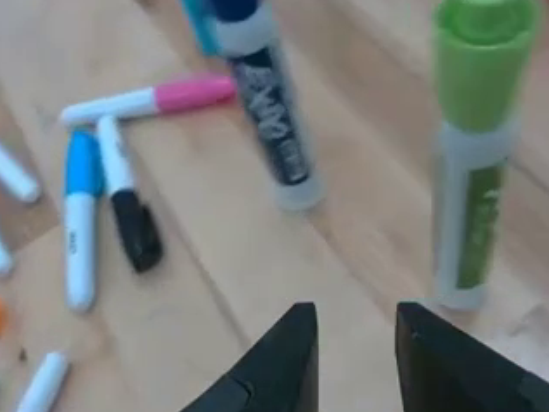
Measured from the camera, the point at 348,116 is 24.4 cm away.
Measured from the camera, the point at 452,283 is 17.1 cm away.
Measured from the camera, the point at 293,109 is 18.0 cm away.
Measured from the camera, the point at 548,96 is 22.5 cm away.
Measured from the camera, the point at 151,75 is 28.9 cm away.
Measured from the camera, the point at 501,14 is 9.2 cm away.
